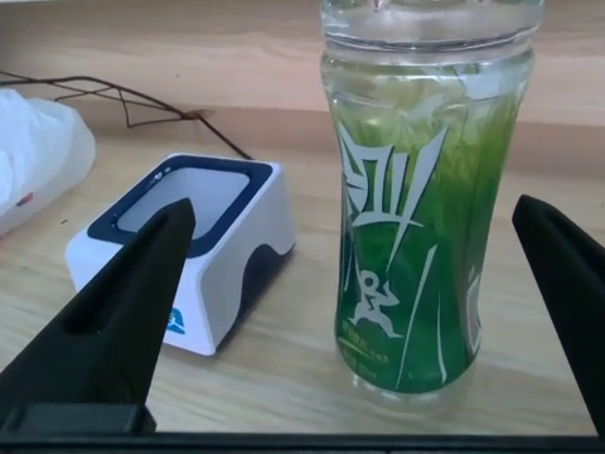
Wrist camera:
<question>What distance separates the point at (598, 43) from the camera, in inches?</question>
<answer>The point at (598, 43) sits about 16.1 inches away.</answer>
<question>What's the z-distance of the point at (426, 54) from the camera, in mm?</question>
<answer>Estimated at 133 millimeters.</answer>
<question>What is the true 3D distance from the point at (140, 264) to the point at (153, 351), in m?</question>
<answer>0.020 meters</answer>
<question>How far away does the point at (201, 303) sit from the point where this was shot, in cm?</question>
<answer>Depth: 24.1 centimeters.</answer>
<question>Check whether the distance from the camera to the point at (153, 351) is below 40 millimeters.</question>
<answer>No.</answer>
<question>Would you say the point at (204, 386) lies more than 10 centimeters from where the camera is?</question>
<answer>Yes.</answer>
